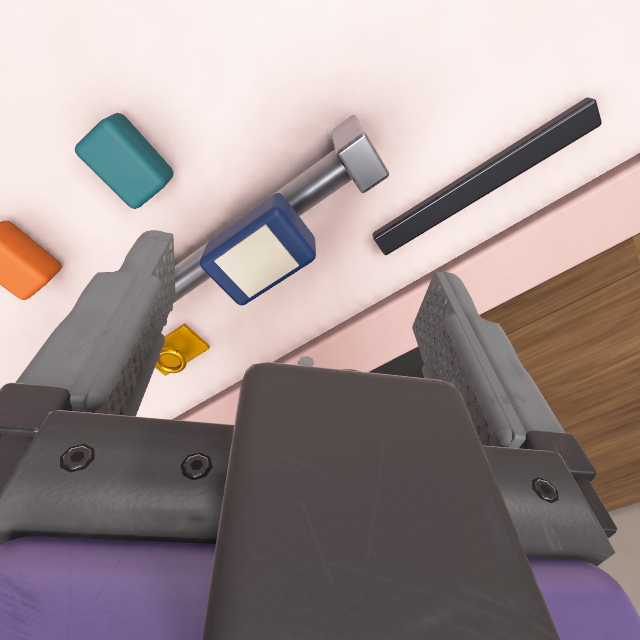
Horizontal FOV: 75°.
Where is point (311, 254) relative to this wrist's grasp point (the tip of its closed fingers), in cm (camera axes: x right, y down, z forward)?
(0.0, -3.0, 12.0)

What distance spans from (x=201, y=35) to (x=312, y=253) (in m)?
0.179

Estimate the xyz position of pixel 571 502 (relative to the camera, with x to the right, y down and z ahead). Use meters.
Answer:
(0.044, 0.032, 0.073)

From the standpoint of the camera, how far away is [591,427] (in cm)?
179.7

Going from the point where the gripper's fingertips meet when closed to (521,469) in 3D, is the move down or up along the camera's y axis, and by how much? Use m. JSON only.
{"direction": "down", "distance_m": 0.041}

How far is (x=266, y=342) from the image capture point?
462 millimetres

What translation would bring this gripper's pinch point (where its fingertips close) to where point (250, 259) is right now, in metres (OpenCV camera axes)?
(-0.040, -0.027, 0.117)

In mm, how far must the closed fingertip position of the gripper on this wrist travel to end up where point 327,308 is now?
281

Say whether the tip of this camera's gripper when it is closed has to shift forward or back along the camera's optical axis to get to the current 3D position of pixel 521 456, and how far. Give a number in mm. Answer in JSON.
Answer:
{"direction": "back", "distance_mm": 78}

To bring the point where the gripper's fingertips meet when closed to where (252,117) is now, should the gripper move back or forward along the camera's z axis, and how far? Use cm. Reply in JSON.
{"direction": "forward", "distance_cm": 17.1}

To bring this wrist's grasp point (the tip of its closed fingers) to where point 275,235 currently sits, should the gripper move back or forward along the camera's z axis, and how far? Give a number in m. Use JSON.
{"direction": "forward", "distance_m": 0.110}

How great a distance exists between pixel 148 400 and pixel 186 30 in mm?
391

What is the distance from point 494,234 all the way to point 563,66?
138mm

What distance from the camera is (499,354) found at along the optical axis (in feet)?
0.394

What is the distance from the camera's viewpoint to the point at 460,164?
355 mm

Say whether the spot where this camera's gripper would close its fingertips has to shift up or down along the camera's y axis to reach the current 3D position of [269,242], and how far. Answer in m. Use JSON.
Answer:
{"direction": "up", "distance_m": 0.037}

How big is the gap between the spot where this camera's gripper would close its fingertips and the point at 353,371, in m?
0.102

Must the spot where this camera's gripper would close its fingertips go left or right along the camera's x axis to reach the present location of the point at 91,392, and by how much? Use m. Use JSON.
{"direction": "left", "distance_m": 0.041}

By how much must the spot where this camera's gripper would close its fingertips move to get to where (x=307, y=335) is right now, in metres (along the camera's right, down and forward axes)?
(-0.008, 0.031, 0.301)

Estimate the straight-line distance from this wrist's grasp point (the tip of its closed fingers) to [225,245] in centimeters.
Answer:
13.2
